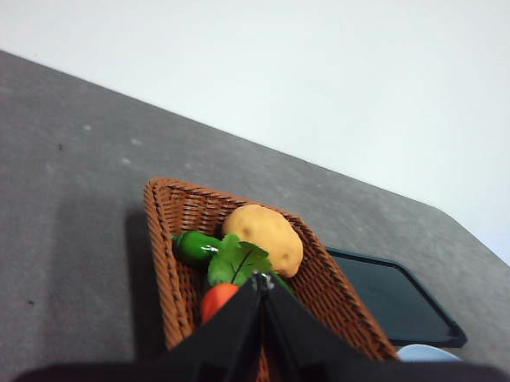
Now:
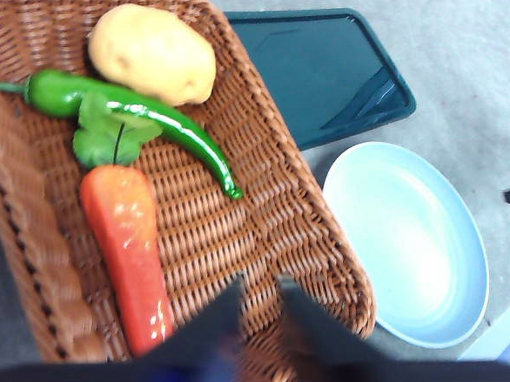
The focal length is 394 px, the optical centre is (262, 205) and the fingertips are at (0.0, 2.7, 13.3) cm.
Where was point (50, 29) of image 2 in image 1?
[200, 212]
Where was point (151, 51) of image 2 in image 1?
[266, 228]
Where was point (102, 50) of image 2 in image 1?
[234, 223]
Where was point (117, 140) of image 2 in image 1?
[237, 271]
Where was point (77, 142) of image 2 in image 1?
[211, 267]
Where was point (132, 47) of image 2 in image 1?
[254, 223]
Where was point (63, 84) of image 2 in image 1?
[204, 239]
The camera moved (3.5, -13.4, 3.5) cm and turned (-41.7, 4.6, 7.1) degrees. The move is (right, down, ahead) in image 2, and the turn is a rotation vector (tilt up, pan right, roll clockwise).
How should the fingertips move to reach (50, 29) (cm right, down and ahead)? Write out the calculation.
Match in image 1: (200, 212)
Lens distortion: small
Without the rotation = (200, 212) rotated by (41.7, -4.6, -7.1) degrees = (120, -122)
Shift in y = -122 - 29 = -151 px
Pixels from centre = -122 - 205 = -327 px
Depth = (focal length · move down - pixels from centre · move ahead) / shift = (394 · (-13.4) - (-327) · 3.5) / (-151) = (-5279.6 - (-1144.5)) / (-151) = -4135.1 / (-151) = 27.4 cm
Right of the camera = (x - centre x) · depth / focal length = (50 - 262) · 27.4 / 394 = -14.7 cm
Down from the camera = (y - centre y) · depth / focal length = (29 - 205) · 27.4 / 394 = -12.2 cm
Offset = (right, down, depth) - fingertips = (-14.7, -12.2, 27.4) - (0.0, 2.7, 13.3) = (-14.7, -14.9, 14.1) cm
Would closing now pinch that exact spot? no
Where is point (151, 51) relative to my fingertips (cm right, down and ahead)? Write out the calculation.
Match in image 1: (266, 228)
Lens distortion: small
Without the rotation = (266, 228) rotated by (41.7, -4.6, -7.1) degrees = (211, -105)
Shift in y = -105 - 51 = -156 px
Pixels from centre = -105 - 205 = -310 px
Depth = (focal length · move down - pixels from centre · move ahead) / shift = (394 · (-13.4) - (-310) · 3.5) / (-156) = (-5279.6 - (-1085)) / (-156) = -4194.6 / (-156) = 26.9 cm
Right of the camera = (x - centre x) · depth / focal length = (151 - 262) · 26.9 / 394 = -7.6 cm
Down from the camera = (y - centre y) · depth / focal length = (51 - 205) · 26.9 / 394 = -10.5 cm
Offset = (right, down, depth) - fingertips = (-7.6, -10.5, 26.9) - (0.0, 2.7, 13.3) = (-7.6, -13.2, 13.6) cm
Would closing now pinch that exact spot? no
